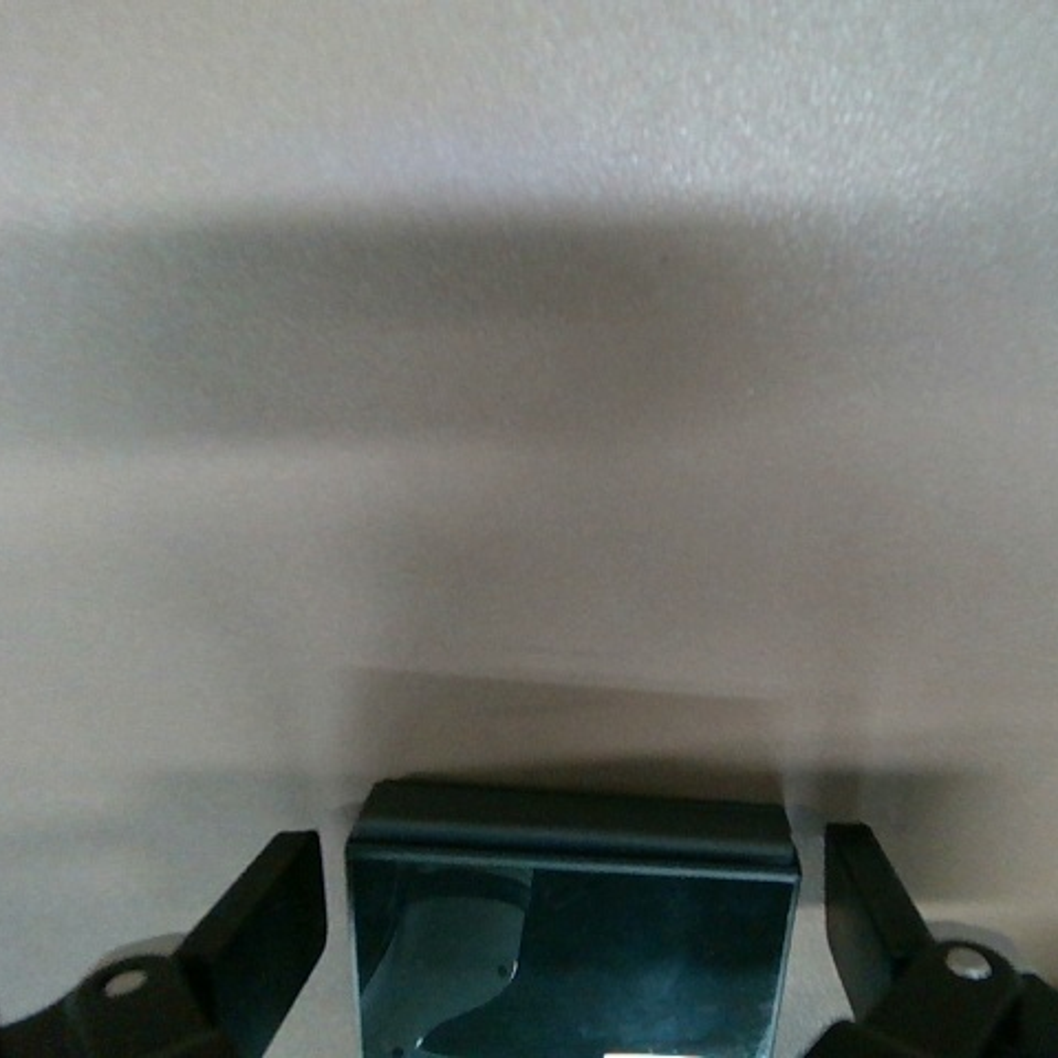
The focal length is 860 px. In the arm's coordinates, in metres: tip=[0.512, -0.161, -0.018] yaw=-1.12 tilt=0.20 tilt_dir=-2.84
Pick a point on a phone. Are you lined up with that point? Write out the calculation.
Phone: pixel (571, 929)
Where the gripper would land: (575, 842)
Error right in the picture ≈ 0.002 m
Error up in the picture ≈ 0.004 m
Picture right, in the arm's axes = (cos(yaw), sin(yaw)) = (cos(-1.12), sin(-1.12)) = (0.436, -0.900)
Picture up, in the arm's axes = (-sin(yaw), cos(yaw)) = (0.900, 0.436)
Move = error right · picture right + error up · picture up = 0.002 · (0.436, -0.900) + 0.004 · (0.900, 0.436) = (0.004, 0.000) m
Target = tip + move = (0.512, -0.161) + (0.004, 0.000) = (0.516, -0.161) m
Distance to move = √(0.004² + 0.000²) = 0.004 m
Lined up (within 0.02 m)? 0.004 < 0.02, so yes
